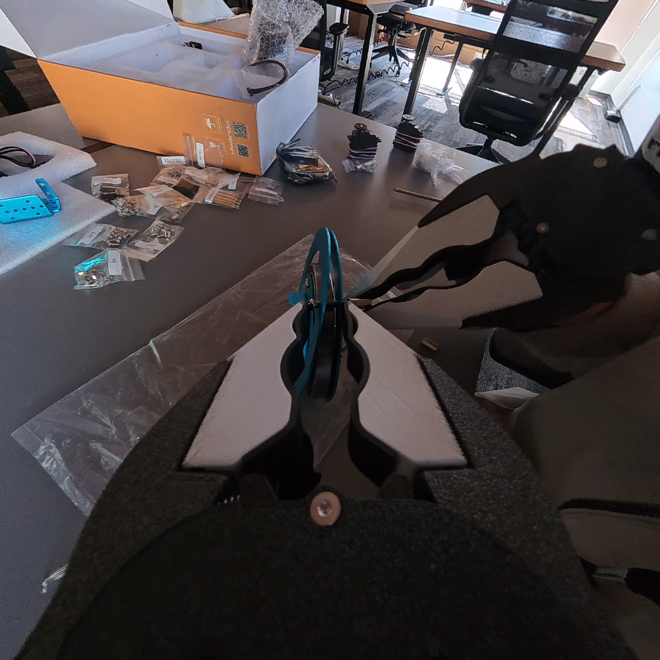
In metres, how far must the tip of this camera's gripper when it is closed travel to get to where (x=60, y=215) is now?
0.359

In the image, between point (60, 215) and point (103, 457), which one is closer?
point (103, 457)

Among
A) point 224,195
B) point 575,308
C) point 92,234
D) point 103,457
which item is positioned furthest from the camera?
point 224,195

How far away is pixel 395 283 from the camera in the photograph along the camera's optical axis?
6.67 inches

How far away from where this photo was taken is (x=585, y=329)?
20.9cm

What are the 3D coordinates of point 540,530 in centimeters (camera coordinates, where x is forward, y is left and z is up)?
(5.2, -4.0, -3.8)

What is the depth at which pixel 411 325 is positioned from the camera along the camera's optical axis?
0.519 ft

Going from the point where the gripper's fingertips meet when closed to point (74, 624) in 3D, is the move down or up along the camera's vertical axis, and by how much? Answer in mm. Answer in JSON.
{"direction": "down", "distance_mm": 58}

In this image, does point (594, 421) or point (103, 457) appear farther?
point (594, 421)

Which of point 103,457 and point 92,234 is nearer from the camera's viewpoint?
point 103,457

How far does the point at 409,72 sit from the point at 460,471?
4827mm

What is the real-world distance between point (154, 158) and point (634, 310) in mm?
570

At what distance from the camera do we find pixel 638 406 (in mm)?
189

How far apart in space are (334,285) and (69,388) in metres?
0.221

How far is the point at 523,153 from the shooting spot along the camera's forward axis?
2414 mm

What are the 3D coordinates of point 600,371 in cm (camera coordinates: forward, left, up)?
(21.1, -20.6, -3.1)

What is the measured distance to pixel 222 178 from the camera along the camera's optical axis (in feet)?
1.267

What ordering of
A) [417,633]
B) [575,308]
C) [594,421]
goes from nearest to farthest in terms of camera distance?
1. [417,633]
2. [575,308]
3. [594,421]

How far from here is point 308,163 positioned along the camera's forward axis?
41.5cm

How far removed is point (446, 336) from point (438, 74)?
4625mm

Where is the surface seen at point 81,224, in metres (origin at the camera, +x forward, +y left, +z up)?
(0.306, 0.275, 0.117)

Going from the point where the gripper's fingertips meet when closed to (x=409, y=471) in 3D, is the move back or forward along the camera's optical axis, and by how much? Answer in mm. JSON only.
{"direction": "back", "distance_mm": 90}

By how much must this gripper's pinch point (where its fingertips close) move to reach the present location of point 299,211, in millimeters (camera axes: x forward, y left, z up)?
(221, 42, 145)

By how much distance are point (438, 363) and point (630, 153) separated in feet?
14.057

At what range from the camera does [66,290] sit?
261 millimetres

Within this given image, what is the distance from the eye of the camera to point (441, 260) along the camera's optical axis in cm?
16.4

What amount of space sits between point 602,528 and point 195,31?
893 mm
